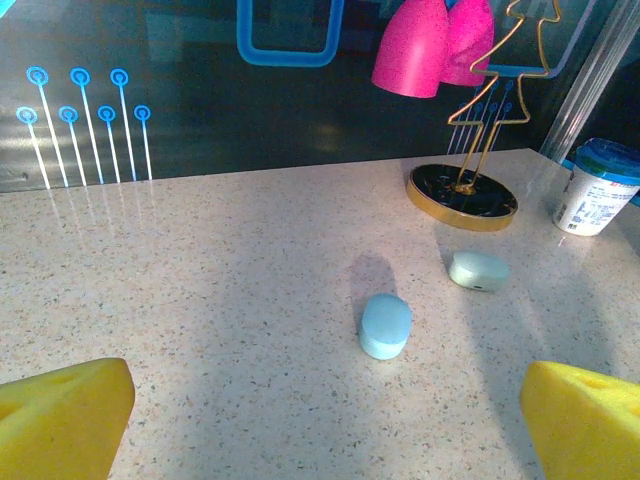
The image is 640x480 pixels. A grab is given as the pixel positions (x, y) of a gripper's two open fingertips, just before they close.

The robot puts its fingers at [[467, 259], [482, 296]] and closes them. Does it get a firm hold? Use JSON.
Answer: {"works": true}

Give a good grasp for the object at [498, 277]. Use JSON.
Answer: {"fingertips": [[438, 270], [508, 279]]}

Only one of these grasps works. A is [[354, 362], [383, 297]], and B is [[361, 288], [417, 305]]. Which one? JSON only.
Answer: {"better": "A", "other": "misses"}

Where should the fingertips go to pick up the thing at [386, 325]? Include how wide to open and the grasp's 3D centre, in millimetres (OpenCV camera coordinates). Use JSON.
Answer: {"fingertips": [[348, 320], [417, 343]], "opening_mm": 62, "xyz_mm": [54, 80, 337]}

